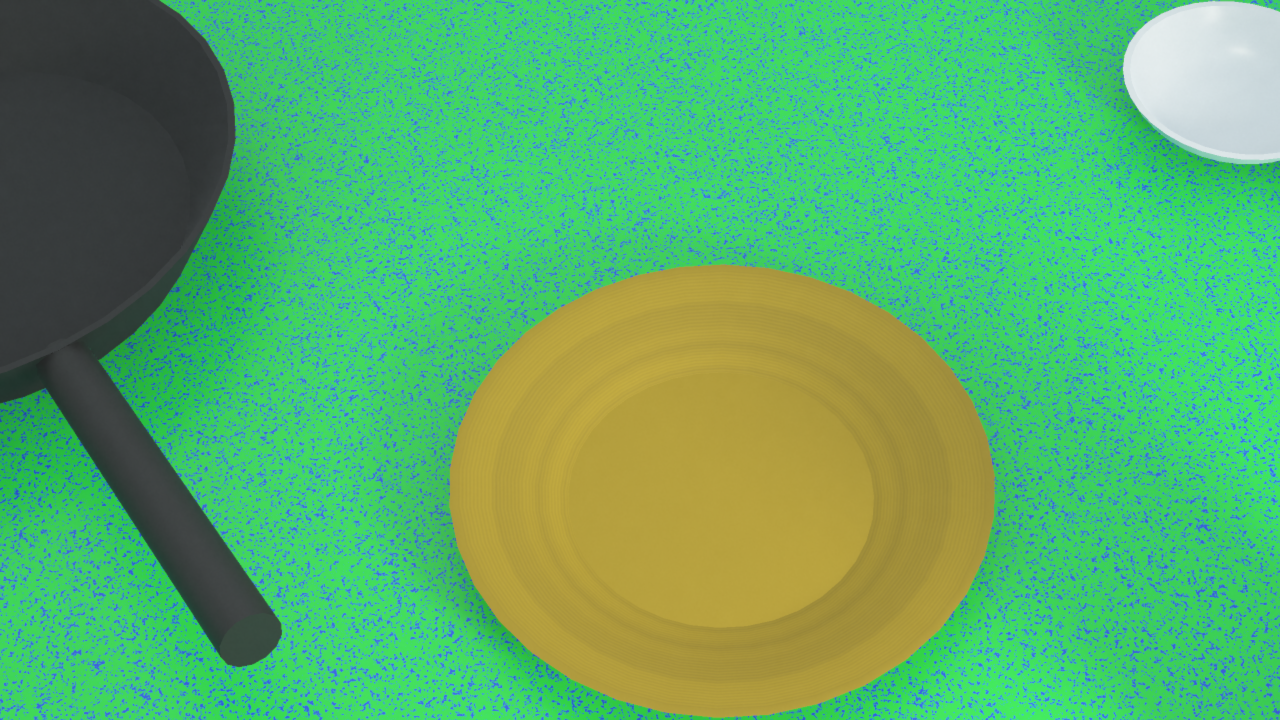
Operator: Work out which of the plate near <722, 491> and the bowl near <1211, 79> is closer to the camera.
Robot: The plate.
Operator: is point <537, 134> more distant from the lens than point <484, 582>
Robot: Yes.
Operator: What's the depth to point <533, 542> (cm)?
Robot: Maybe 72.4 centimeters.
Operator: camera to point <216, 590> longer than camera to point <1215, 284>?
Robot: No.
